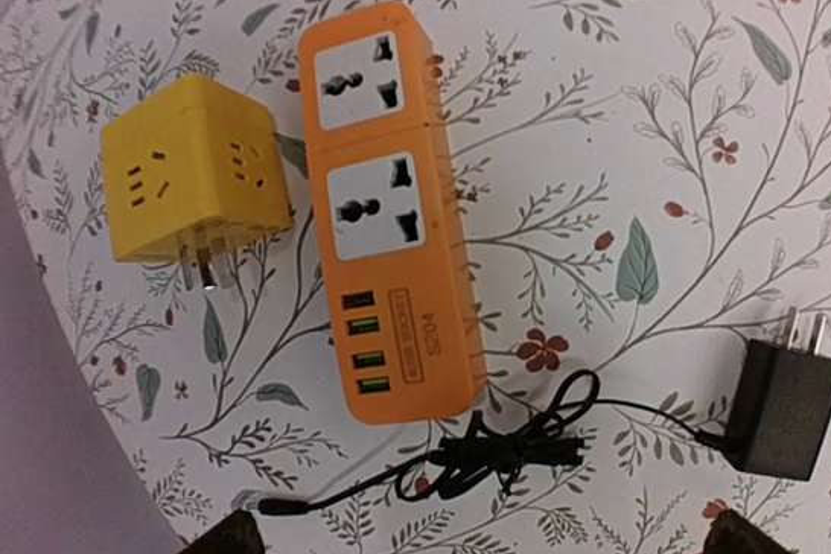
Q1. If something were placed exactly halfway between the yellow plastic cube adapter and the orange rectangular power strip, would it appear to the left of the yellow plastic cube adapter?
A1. no

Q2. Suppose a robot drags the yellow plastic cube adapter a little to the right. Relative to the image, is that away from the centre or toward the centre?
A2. toward the centre

